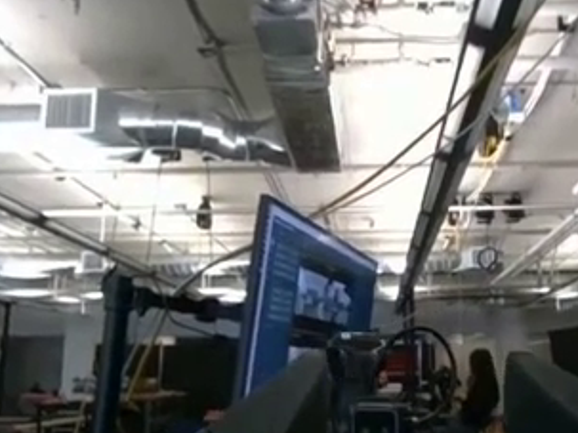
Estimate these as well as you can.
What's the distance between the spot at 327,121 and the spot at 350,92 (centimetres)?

About 27 centimetres.

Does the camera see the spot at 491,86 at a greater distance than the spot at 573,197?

No.

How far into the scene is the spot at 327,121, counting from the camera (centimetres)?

About 323 centimetres.

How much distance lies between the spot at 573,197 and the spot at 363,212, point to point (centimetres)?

About 158 centimetres.

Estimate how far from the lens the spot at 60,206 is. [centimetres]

About 486 centimetres.

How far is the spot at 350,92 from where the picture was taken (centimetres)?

About 337 centimetres.

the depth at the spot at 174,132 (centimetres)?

About 341 centimetres.

